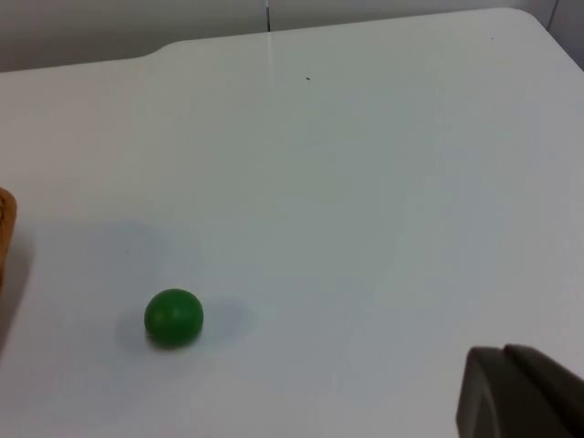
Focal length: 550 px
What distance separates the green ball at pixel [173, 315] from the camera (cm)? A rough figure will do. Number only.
42
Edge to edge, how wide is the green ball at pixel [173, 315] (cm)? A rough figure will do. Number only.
4
